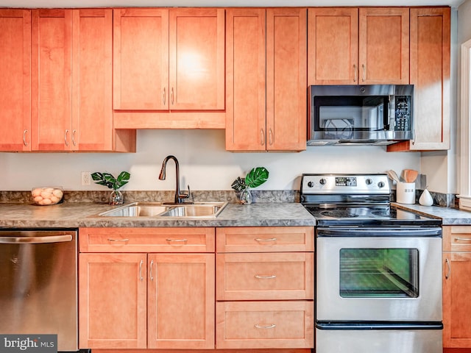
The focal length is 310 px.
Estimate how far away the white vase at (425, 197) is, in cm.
221.7
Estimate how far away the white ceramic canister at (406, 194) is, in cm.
232.2
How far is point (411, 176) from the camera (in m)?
2.37
